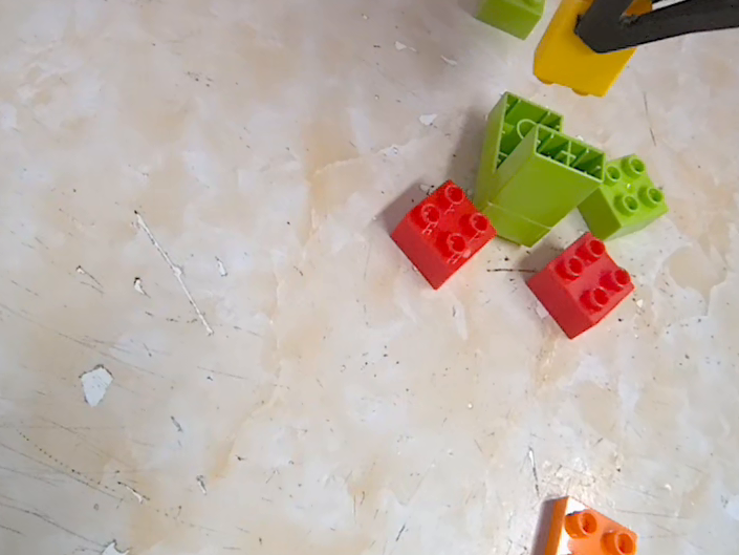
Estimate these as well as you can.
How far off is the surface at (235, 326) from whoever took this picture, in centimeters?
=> around 28 centimeters
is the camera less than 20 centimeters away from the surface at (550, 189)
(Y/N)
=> N
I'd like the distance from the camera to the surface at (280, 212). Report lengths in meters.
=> around 0.31 meters
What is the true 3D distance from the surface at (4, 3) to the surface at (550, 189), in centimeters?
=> around 26 centimeters
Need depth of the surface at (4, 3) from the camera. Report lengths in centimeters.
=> around 30 centimeters
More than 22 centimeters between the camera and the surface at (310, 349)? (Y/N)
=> Y
